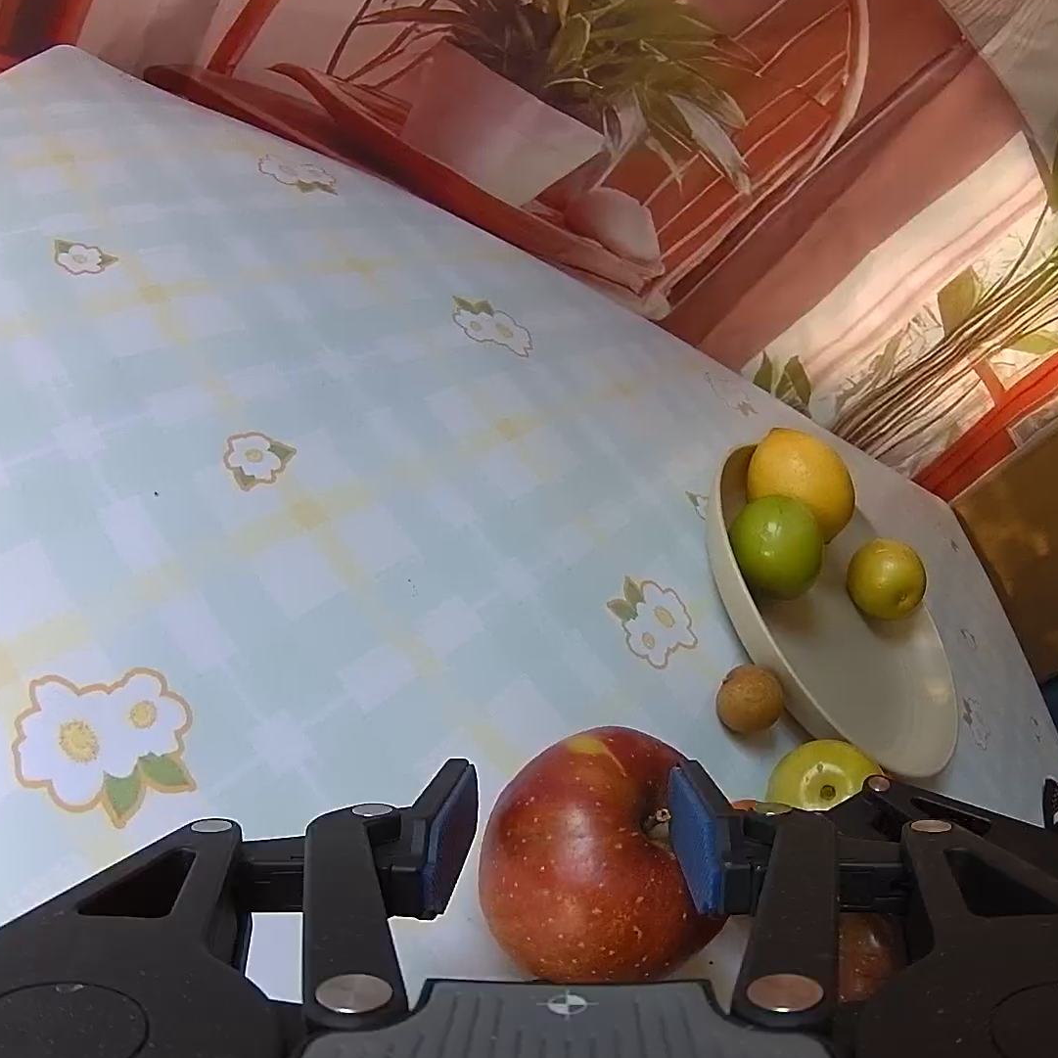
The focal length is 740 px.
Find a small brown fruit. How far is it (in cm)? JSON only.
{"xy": [748, 699], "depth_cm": 27.0}
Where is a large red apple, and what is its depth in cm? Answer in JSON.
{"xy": [594, 863], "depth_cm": 13.9}
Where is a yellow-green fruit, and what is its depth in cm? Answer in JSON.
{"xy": [824, 772], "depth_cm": 24.7}
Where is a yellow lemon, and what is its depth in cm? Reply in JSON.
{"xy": [800, 477], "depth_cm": 34.6}
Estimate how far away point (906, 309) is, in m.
0.61
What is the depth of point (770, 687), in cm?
27.3
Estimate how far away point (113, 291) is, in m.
0.21
